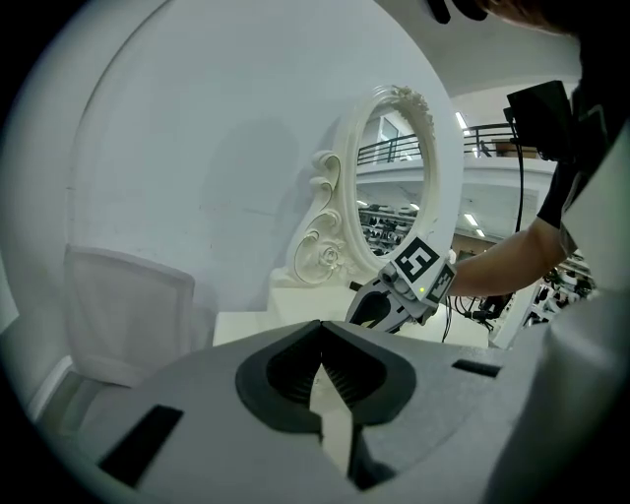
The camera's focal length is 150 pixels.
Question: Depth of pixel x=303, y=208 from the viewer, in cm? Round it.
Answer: 39 cm

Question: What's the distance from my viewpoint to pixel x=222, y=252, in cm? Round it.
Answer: 34 cm

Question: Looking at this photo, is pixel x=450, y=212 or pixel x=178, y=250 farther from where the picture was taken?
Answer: pixel x=450, y=212

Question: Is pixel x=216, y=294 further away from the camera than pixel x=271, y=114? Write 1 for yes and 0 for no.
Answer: 1

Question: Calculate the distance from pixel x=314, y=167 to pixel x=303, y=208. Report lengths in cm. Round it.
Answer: 11 cm

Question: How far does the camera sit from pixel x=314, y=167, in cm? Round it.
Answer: 33 cm

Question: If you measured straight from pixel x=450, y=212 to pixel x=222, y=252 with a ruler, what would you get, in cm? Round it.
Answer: 117 cm

